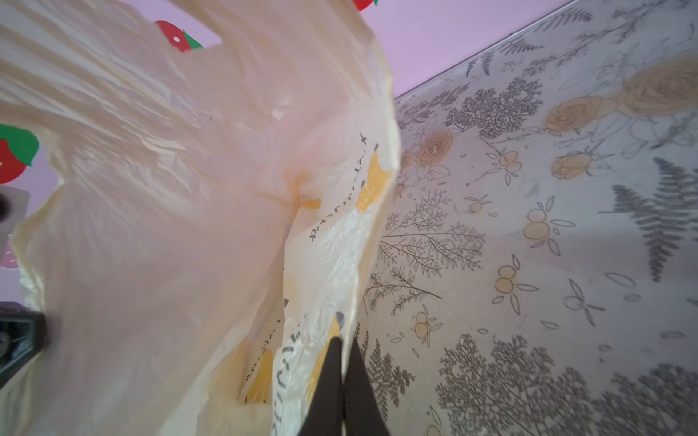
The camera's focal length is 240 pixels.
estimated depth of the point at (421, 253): 0.20 m
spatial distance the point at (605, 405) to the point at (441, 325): 0.08 m
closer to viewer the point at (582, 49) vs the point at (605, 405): the point at (605, 405)
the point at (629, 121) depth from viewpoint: 0.14 m
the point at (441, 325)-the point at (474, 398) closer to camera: the point at (474, 398)
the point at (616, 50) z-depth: 0.16 m
